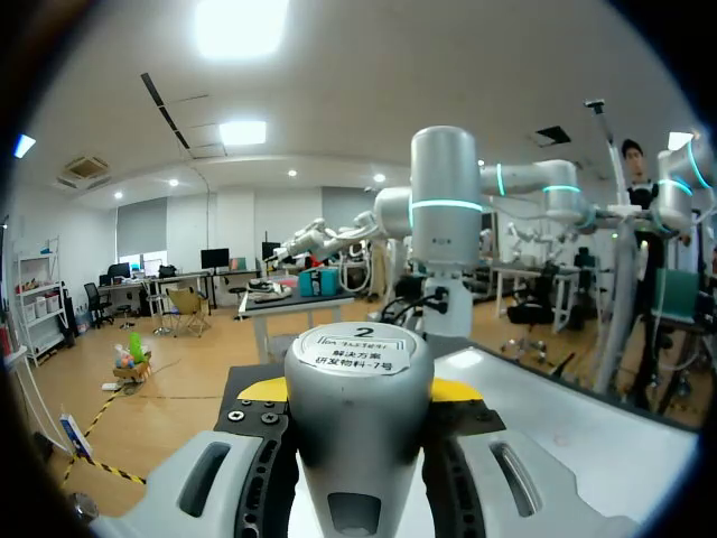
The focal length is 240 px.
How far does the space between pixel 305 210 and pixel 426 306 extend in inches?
195.60

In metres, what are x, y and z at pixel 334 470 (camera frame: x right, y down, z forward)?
(-0.011, 0.068, 0.063)

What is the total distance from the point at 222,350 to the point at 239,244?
8.795 ft

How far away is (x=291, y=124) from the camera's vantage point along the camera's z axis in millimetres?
2408

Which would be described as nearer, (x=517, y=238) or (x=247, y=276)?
(x=517, y=238)

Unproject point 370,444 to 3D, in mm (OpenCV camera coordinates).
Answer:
(2, 52, 61)

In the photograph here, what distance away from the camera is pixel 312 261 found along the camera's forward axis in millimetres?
4122

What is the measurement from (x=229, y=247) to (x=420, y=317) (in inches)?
192.74

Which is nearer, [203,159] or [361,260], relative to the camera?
[203,159]

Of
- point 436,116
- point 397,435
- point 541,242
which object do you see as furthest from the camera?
point 541,242

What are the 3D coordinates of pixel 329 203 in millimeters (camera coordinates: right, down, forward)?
(-751, -1610, 4942)

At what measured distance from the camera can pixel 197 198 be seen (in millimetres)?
3900

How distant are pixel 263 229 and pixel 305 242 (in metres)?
3.608

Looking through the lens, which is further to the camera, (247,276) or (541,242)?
(247,276)

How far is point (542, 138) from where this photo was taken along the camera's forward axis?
7.159 feet

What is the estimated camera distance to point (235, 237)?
428.7cm

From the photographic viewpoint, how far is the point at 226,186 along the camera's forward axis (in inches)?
160.51

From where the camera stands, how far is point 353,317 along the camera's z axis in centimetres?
344.7

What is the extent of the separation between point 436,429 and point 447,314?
9.27 inches

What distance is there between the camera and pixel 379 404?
0.061m

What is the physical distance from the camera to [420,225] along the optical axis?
0.959 ft

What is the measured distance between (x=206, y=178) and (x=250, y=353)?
3.293 m

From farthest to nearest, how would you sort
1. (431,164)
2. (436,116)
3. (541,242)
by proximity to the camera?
(541,242)
(436,116)
(431,164)
